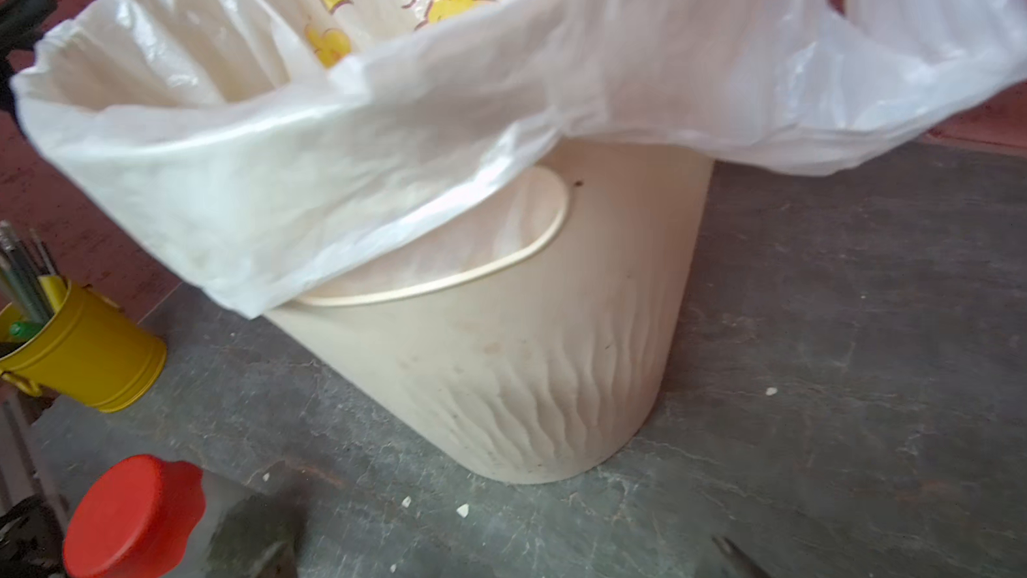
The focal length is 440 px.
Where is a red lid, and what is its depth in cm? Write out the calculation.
Pixel: (141, 509)
Opposite edges: (84, 497), (185, 546)
Apparent span = √((185 − 84)² + (546 − 497)²) = 112 px
True span ≈ 6.9 cm
Distance = focal length × true span / apparent span = 440 × 6.9 / 112 = 27.1 cm
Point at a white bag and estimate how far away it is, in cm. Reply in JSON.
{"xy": [272, 166], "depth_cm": 9.2}
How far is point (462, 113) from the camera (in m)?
0.088
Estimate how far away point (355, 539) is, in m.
0.345
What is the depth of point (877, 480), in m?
0.273
